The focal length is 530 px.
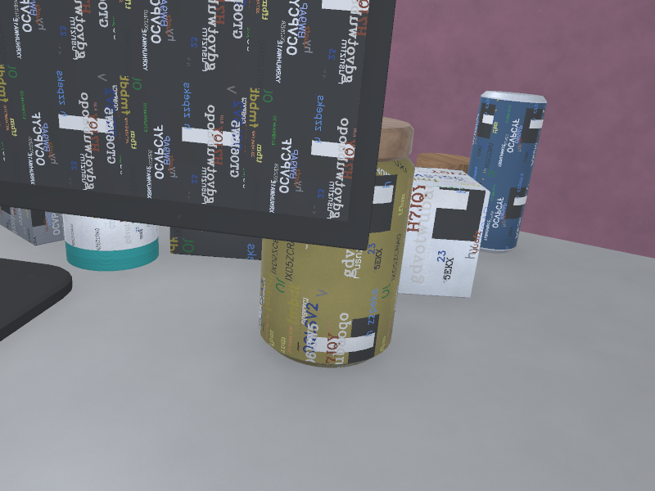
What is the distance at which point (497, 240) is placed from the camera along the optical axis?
1.490ft

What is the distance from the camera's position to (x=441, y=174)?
1.244ft

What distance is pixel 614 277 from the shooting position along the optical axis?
43.1 centimetres

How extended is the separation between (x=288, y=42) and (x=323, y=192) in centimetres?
5.7

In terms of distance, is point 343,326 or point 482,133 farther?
point 482,133

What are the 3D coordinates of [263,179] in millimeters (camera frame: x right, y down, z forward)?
(-26, -26, 209)

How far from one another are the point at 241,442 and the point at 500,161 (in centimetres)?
31.9

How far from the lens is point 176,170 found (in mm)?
213

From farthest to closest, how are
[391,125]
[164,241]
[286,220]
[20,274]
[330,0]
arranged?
[164,241] → [20,274] → [391,125] → [286,220] → [330,0]

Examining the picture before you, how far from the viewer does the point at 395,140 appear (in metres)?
0.237

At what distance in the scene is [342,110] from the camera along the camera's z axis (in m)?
0.197

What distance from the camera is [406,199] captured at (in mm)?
253

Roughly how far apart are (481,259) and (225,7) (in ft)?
1.049

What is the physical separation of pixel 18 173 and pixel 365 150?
14.7cm

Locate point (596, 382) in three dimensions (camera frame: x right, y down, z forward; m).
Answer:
(0.142, 0.072, 0.277)

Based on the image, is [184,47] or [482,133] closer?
[184,47]

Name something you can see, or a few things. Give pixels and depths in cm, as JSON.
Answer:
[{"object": "can", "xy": [505, 161], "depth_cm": 43.2}]

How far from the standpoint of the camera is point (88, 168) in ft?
0.716
